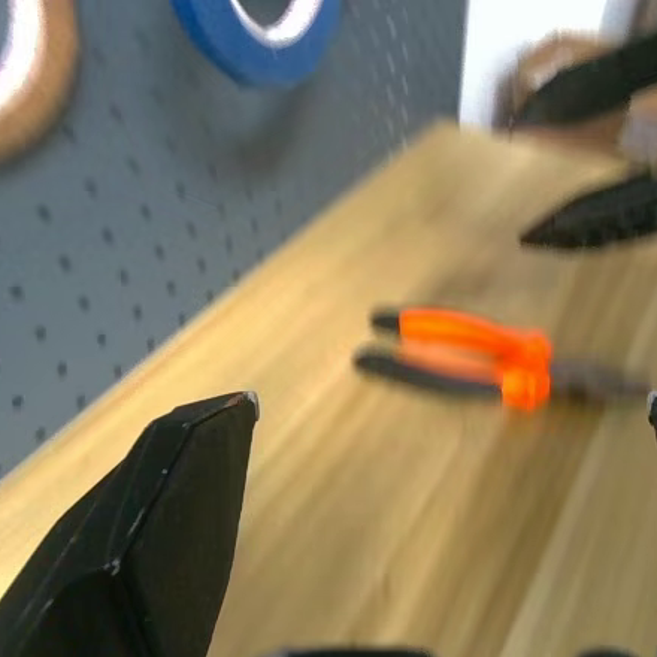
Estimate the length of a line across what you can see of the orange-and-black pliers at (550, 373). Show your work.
Actual size ≈ 13.7 cm
Edge pixels: (398, 341), (645, 393)
Apparent size = √((645 - 398)² + (393 - 341)²) = 252 px
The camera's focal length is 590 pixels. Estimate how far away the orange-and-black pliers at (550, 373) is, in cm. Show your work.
Distance = focal length · actual size / apparent size = 590 · 13.7 / 252 = 32.1 cm
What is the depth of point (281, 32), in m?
0.268
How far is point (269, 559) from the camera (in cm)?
24.6
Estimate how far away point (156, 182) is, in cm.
27.3
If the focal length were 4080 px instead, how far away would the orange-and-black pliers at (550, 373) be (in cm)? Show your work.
Distance = focal length · actual size / apparent size = 4080 · 13.7 / 252 = 221.8 cm
